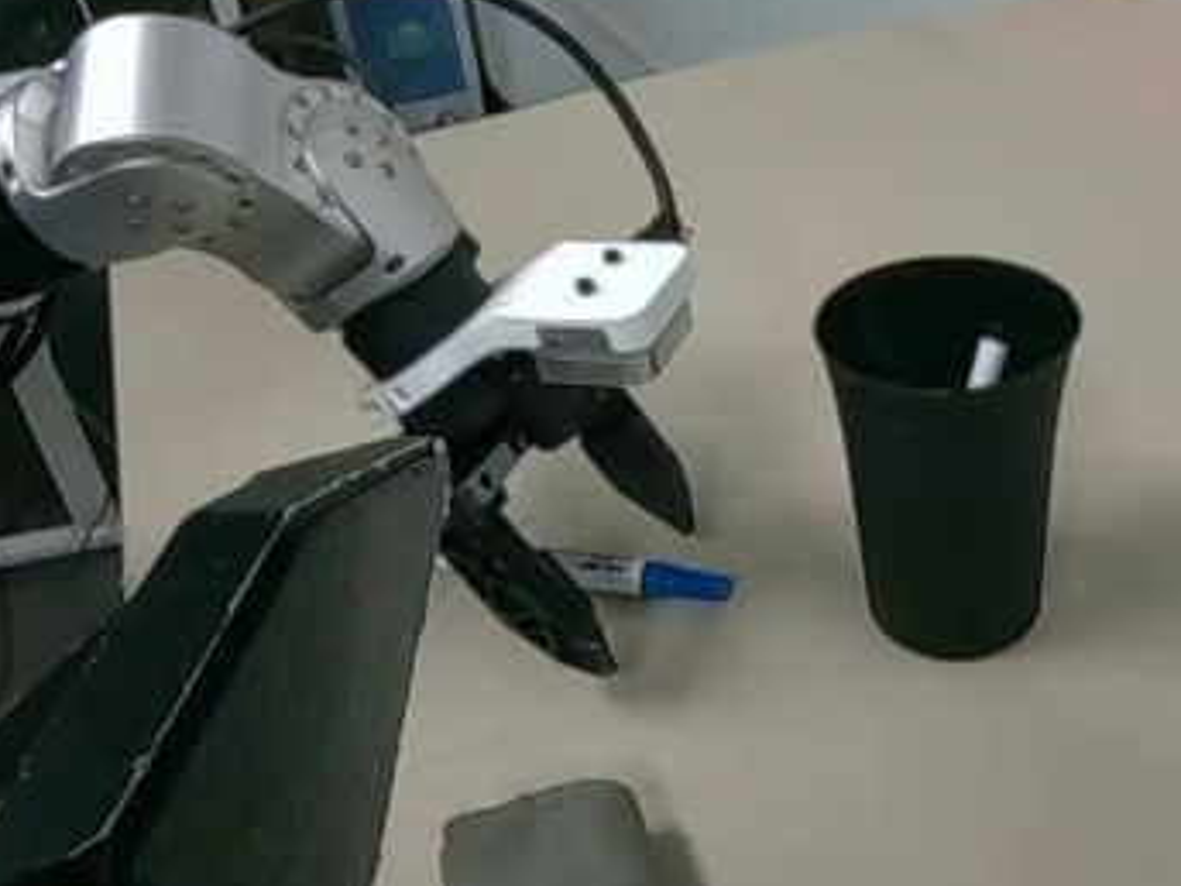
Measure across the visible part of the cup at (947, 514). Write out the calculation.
Real size ≈ 12.8 cm
Opposite edges: (947, 259), (947, 657)
Size in pixels = 657 - 259 = 398 px
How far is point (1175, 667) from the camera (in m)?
0.42
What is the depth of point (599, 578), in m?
0.48
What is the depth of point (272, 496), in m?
0.08
